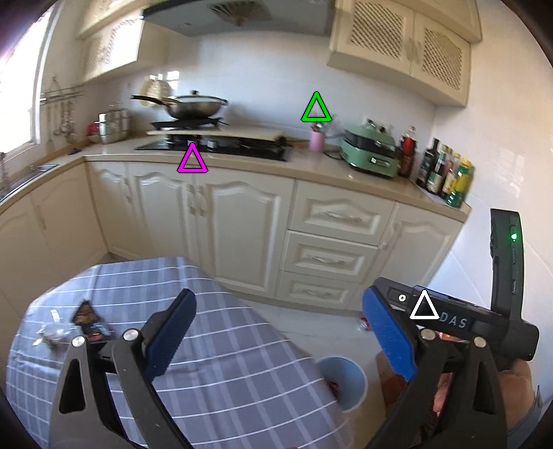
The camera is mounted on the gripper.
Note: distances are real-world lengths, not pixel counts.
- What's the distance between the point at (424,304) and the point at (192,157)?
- 843mm.
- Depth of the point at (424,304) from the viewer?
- 115mm.
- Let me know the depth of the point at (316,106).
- 1068mm.
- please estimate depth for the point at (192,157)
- 753mm.
